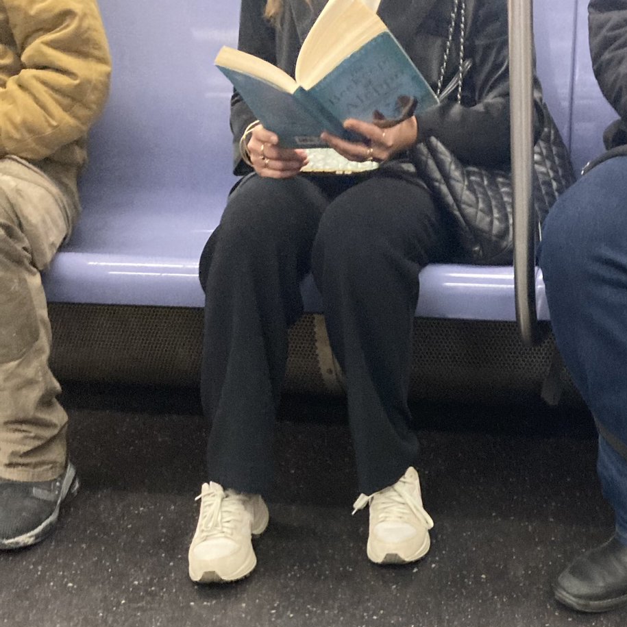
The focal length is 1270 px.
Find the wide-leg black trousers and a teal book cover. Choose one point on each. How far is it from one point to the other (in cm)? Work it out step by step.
Wide-leg black trousers: at (356, 312), depth ~ 177.4 cm
Teal book cover: at (333, 94), depth ~ 163.2 cm
Offset across the image ~ 27.0 cm
Depth offset = 177.4 - 163.2 = 14.2 cm
Straight-line distance = sqrt(offset across the image**2 + depth offset**2) = sqrt(27.0**2 + 14.2**2) = 30.5 cm
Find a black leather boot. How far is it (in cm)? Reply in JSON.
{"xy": [616, 574], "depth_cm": 176.9}
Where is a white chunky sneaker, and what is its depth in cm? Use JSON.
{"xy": [225, 534], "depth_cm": 185.1}
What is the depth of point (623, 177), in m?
1.68
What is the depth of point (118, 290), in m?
1.98
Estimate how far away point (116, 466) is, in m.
2.21
